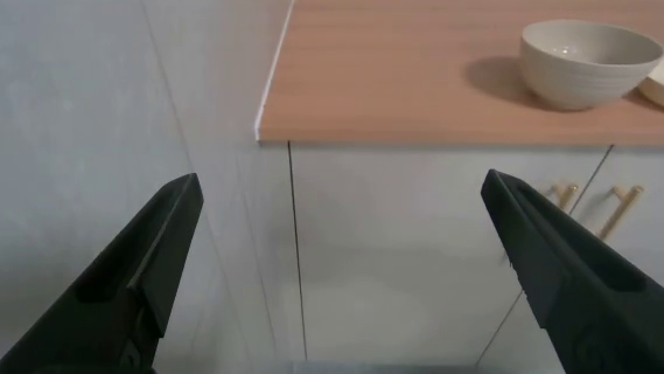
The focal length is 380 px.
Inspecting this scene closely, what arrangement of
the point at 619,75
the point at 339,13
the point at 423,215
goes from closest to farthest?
the point at 619,75 → the point at 423,215 → the point at 339,13

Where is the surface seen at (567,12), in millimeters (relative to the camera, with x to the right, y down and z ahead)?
(492, -364, 821)

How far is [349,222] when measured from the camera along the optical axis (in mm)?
547

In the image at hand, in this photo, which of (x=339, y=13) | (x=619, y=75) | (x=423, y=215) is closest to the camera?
(x=619, y=75)

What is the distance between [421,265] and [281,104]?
0.350 m

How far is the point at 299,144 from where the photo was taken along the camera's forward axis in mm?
453

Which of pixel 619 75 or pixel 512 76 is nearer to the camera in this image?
pixel 619 75

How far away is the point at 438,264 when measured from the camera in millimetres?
623

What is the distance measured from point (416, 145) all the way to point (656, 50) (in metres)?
0.317

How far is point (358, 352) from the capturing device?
89.7 centimetres

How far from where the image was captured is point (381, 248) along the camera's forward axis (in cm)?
59.0

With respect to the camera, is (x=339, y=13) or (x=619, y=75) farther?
(x=339, y=13)

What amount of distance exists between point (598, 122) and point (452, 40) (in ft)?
0.972

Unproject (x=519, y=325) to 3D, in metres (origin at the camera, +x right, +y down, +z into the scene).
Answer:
(0.385, 0.284, 0.780)

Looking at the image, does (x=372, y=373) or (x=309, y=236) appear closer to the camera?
(x=309, y=236)

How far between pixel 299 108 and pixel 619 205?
18.01 inches

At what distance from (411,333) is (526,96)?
538mm

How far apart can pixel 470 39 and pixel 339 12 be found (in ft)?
0.865

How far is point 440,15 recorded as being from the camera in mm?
783

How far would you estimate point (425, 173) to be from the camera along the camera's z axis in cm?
48.6

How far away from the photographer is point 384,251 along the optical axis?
59.8 cm

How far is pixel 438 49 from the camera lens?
631 millimetres

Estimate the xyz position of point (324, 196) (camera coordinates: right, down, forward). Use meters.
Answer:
(-0.010, 0.014, 0.511)
